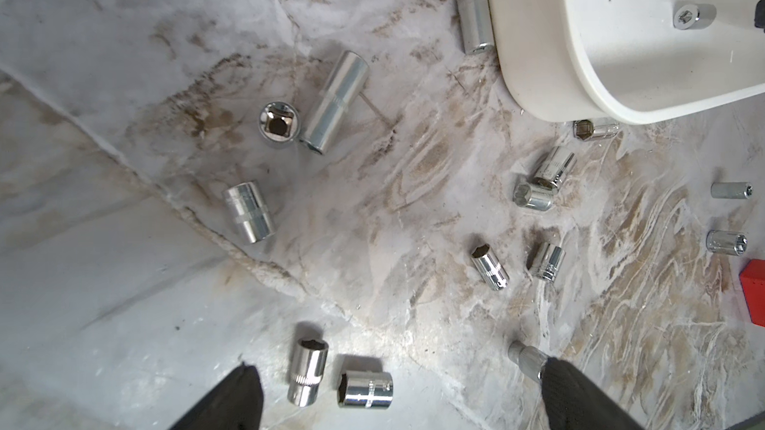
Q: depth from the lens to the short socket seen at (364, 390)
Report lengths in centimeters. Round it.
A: Roughly 17 cm from the viewpoint.
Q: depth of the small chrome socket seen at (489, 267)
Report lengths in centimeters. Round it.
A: Roughly 20 cm from the viewpoint.
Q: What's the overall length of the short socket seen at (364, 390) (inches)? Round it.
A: I'd guess 1 in.
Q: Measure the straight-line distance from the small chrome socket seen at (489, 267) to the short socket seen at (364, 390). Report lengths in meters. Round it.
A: Just about 0.09 m.
